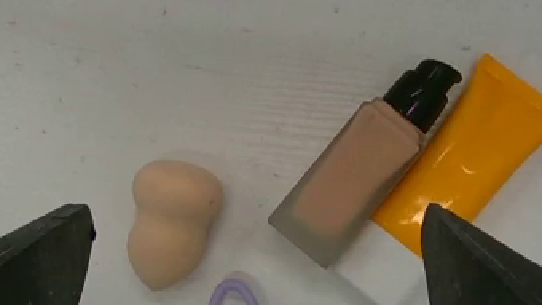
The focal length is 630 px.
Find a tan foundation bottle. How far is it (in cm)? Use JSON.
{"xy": [364, 163], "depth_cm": 25.5}
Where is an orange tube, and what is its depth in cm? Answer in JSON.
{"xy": [501, 118], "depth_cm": 26.4}
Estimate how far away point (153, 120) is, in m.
0.296
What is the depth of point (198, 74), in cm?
29.6
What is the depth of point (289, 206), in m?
0.259
